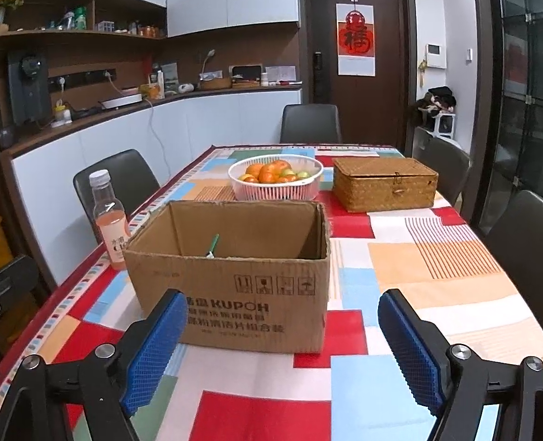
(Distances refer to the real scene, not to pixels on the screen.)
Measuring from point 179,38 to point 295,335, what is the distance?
2.424m

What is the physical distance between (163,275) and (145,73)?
240.3 cm

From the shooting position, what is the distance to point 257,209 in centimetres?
40.7

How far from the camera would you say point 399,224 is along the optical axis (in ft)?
1.995

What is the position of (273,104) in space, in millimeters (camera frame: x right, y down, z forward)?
(13, -837, 1981)

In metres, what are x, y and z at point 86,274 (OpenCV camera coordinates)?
(-0.380, 0.114, 0.501)

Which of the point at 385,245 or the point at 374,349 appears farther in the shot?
the point at 385,245

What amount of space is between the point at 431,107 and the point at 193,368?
7.431ft

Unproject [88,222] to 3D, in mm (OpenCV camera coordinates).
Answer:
(-825, 14, 1116)

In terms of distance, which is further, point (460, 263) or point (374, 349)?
point (460, 263)

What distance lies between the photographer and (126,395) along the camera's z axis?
64 mm

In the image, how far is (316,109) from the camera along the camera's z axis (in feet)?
5.842

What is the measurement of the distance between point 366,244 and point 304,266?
0.324 meters

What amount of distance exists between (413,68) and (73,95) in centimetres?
251.1

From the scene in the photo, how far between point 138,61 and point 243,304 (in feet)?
7.892

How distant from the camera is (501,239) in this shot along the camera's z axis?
0.541m

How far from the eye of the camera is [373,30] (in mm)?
1982

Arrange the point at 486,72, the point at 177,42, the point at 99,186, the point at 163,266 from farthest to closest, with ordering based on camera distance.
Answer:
1. the point at 177,42
2. the point at 486,72
3. the point at 99,186
4. the point at 163,266

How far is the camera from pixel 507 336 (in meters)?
0.296

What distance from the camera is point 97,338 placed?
0.359 metres

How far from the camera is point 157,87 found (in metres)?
1.717

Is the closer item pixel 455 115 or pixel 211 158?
pixel 211 158

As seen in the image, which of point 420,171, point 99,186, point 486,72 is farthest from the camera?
point 486,72
